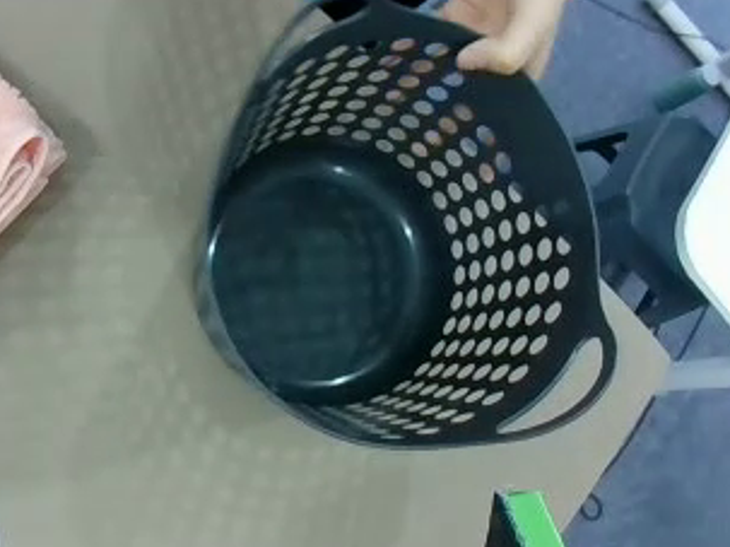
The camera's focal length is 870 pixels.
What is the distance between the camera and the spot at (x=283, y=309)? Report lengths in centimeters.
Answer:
Approx. 65.7 cm
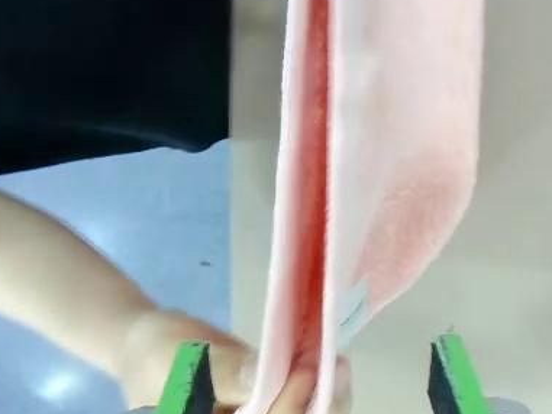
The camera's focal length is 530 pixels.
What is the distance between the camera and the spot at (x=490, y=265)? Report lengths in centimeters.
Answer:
Approx. 52.3 cm
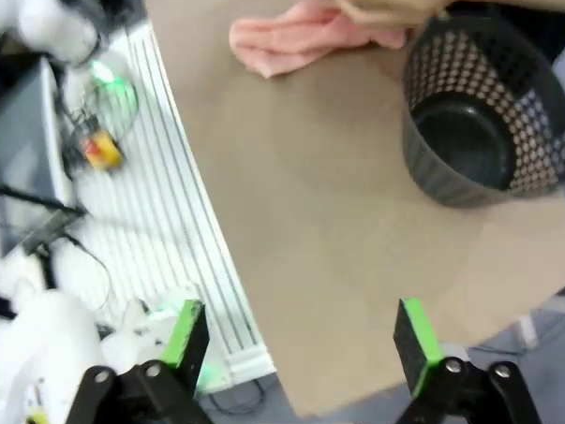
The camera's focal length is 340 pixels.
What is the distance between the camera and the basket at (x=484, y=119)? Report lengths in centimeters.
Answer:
Approx. 50.7 cm
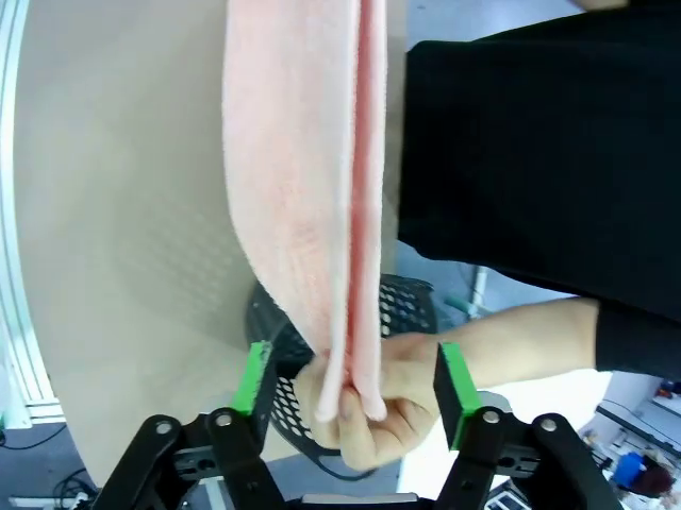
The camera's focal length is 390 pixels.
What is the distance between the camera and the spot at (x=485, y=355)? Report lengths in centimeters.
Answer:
Approx. 39.2 cm
